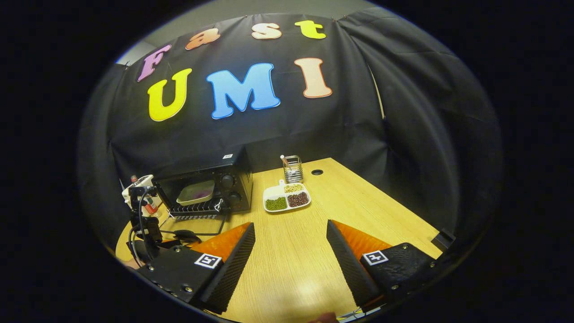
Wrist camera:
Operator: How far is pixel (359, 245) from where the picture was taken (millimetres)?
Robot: 84 millimetres
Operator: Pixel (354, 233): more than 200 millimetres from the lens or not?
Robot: No
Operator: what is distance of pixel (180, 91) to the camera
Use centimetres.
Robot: 50.1 centimetres
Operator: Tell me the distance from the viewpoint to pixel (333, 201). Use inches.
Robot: 16.6 inches
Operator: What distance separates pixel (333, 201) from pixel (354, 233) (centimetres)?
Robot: 33.0 centimetres
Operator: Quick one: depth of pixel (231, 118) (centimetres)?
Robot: 61.1 centimetres
